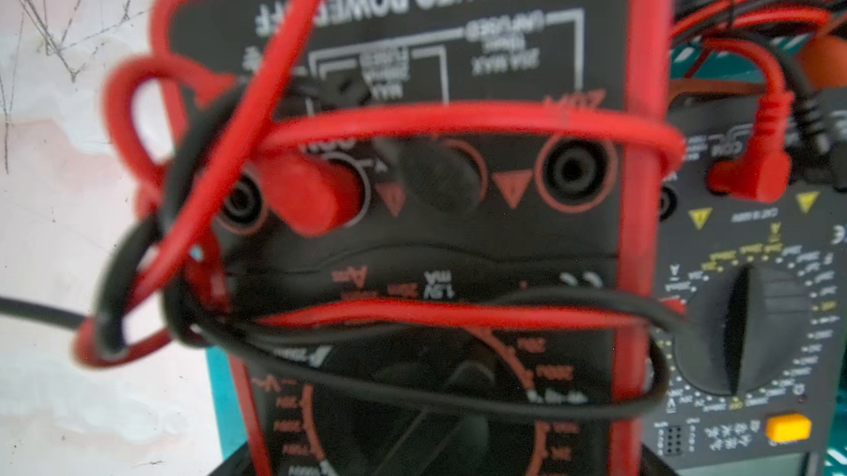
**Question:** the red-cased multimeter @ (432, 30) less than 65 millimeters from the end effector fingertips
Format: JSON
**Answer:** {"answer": false}

